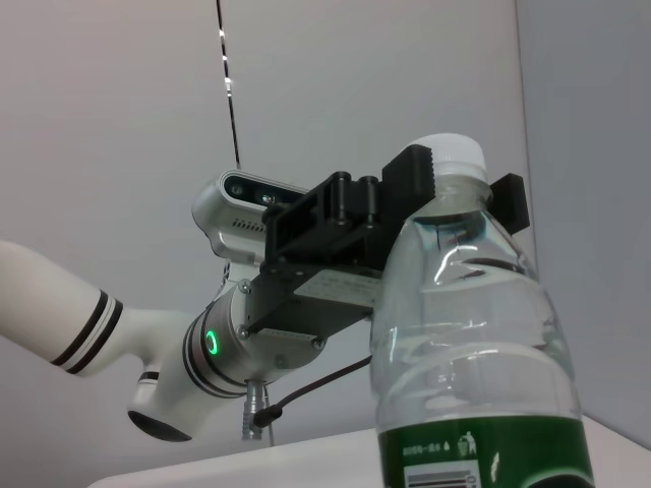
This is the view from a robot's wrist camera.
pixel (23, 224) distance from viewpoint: 70 cm
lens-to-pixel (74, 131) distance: 71 cm
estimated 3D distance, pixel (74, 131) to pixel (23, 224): 12 cm
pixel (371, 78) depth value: 77 cm
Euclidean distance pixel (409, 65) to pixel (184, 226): 34 cm
